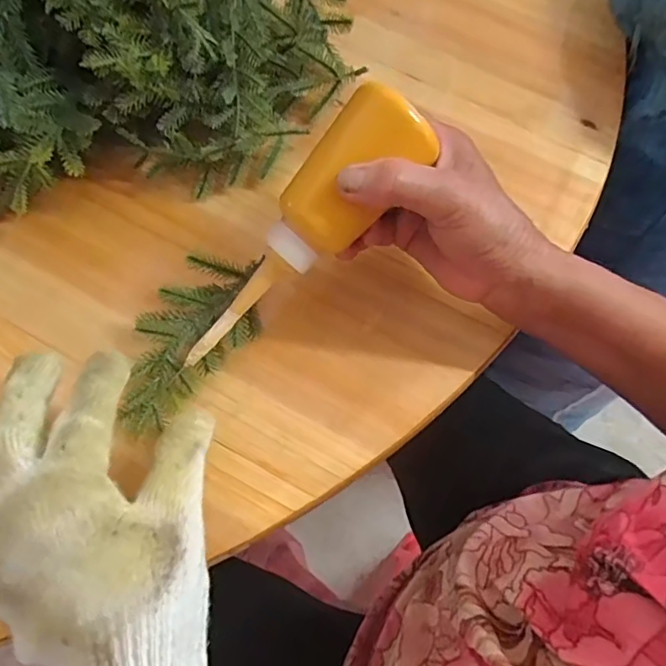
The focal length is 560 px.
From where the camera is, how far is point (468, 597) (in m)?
0.29

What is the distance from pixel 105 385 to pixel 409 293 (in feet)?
0.63

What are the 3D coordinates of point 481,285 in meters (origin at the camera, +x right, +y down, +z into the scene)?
(0.083, -0.027, 0.315)

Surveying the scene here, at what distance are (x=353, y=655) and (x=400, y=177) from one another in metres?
0.34

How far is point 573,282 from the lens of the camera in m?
0.30

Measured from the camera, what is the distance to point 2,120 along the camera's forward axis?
323 mm

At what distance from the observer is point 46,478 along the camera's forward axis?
0.745 feet

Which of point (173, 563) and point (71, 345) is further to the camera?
point (71, 345)

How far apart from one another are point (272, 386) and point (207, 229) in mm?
119

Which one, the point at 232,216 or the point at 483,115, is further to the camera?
the point at 483,115

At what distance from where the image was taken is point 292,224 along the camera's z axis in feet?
0.97

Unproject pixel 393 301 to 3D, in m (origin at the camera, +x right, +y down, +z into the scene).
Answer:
(0.039, -0.020, 0.358)

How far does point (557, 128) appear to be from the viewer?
1.439ft

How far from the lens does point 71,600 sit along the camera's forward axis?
0.22 m

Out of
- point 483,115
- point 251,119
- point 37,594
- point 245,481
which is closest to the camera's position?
point 37,594

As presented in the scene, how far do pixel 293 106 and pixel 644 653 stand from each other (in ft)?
1.25

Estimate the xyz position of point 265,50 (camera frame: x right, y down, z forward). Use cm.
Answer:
(-4.7, -19.5, 38.6)

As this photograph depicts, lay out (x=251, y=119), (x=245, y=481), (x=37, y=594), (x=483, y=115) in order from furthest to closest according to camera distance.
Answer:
(x=483, y=115) > (x=251, y=119) > (x=245, y=481) > (x=37, y=594)

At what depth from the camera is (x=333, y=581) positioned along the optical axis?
3.160 ft

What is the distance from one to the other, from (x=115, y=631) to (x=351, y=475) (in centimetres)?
13.8

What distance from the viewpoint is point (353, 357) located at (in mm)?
341

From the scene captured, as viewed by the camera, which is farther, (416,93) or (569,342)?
(416,93)

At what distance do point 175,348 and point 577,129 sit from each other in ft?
1.15
